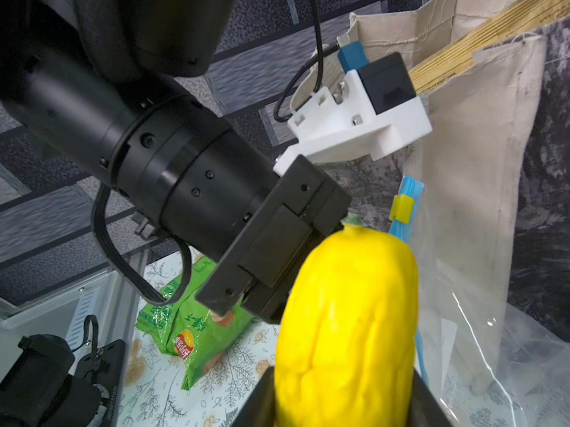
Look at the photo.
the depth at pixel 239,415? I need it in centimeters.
Roughly 7.3 cm from the viewpoint.
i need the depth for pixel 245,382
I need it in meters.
Maybe 0.384 m.
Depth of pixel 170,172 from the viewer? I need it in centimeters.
The camera is 12.2 cm from pixel 170,172.
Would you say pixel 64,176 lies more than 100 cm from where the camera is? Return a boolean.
False
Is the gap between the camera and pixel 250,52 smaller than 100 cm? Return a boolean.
True
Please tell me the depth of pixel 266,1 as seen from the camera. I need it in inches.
The depth is 19.0 in.
